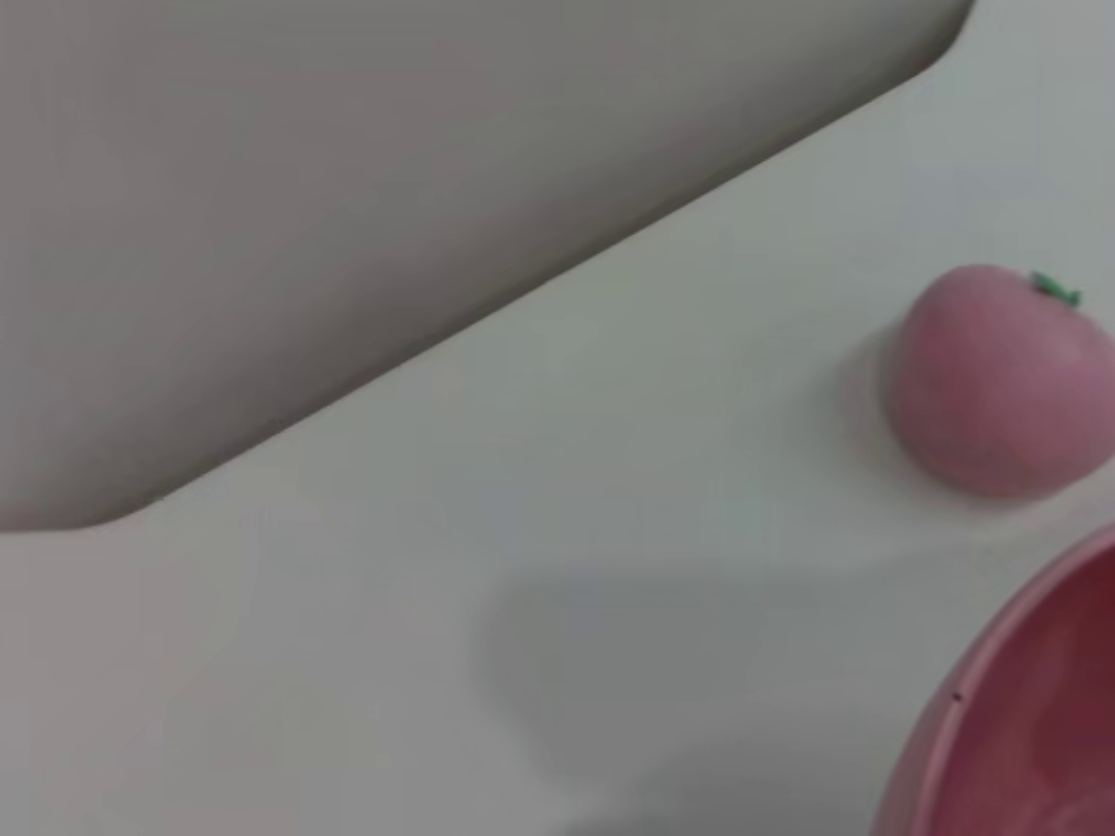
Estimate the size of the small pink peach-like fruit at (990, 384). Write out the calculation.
Actual span ≈ 6.2 cm
Edge pixels: (900, 330), (1110, 456)
Span in the image = √((1110 - 900)² + (456 - 330)²) = 245 px
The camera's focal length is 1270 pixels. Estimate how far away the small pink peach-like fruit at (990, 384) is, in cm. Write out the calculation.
Distance = focal length × actual span / span in the image = 1270 × 6.2 / 245 = 32.1 cm
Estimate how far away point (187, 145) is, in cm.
33.4
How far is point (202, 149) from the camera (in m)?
0.338
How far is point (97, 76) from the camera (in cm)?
30.6
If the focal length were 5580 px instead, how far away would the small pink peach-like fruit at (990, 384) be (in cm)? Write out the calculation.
Distance = focal length × actual span / span in the image = 5580 × 6.2 / 245 = 141.2 cm
